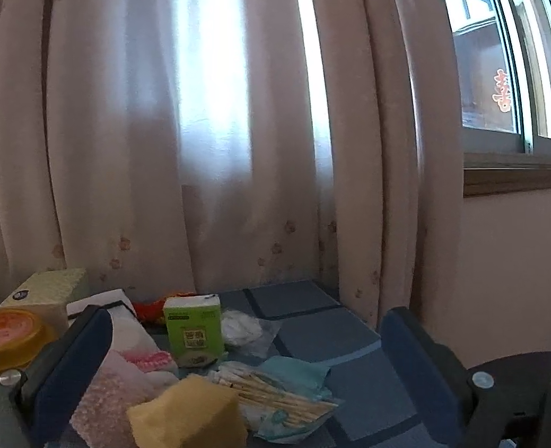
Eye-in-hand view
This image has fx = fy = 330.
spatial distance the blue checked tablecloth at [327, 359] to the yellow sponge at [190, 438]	186 mm
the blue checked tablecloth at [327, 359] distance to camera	290 mm
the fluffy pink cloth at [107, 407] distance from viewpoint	156 mm
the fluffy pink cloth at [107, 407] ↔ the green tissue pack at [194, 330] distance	120 mm
